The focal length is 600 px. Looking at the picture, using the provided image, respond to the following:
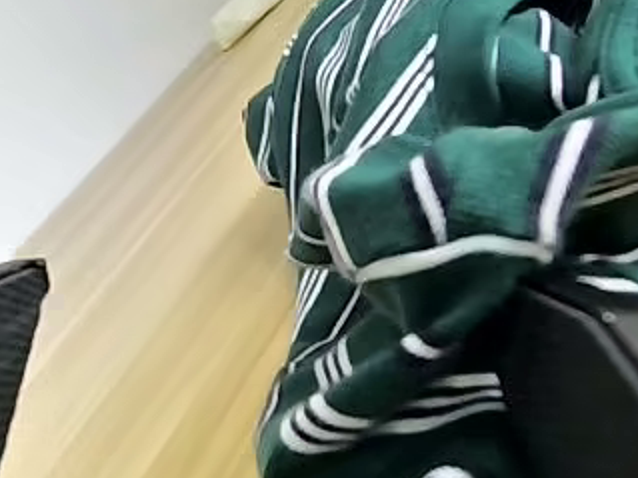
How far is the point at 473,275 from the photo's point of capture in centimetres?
8.2

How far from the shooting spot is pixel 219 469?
0.192m

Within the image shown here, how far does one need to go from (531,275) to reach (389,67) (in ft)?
0.326

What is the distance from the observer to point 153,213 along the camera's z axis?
45.0 cm

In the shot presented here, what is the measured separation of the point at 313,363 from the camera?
123mm

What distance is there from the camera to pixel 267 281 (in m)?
0.257

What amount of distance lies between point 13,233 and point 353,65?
59.1 centimetres

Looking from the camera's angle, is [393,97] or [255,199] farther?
[255,199]

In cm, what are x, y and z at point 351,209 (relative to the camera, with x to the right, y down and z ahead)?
(0.5, -0.4, 8.9)

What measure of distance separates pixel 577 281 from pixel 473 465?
31 mm

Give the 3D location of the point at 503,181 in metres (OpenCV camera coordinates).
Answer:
(0.024, -0.008, 0.082)

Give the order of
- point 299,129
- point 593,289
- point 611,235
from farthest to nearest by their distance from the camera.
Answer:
point 299,129
point 611,235
point 593,289

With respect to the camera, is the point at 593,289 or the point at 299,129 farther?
the point at 299,129

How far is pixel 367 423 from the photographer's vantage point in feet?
0.310

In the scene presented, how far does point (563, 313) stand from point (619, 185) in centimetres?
3.1

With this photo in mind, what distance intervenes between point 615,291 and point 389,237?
0.027 m

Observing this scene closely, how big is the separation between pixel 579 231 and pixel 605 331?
3.5cm

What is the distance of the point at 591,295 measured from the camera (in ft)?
0.250

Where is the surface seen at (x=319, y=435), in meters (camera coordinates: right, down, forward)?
(0.000, 0.030, 0.096)

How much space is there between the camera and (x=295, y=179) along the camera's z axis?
0.224m

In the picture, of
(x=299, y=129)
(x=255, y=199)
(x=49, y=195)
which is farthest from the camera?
(x=49, y=195)

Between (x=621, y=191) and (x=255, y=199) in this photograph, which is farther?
(x=255, y=199)

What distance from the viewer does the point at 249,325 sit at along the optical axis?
240 mm
